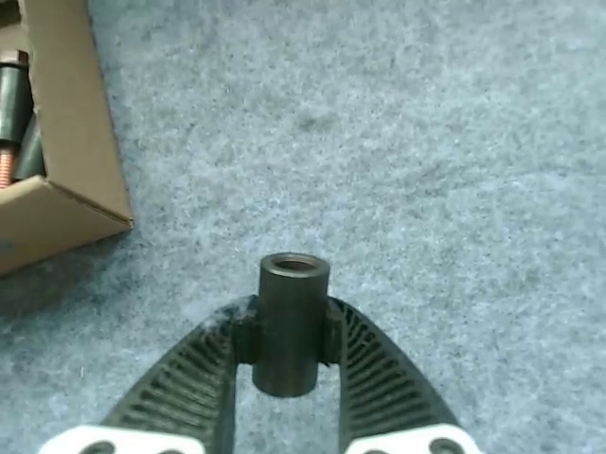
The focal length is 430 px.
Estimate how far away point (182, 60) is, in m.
0.196
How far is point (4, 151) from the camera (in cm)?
17.8
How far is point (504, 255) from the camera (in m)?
0.157
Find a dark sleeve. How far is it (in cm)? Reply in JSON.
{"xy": [291, 321], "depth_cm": 11.1}
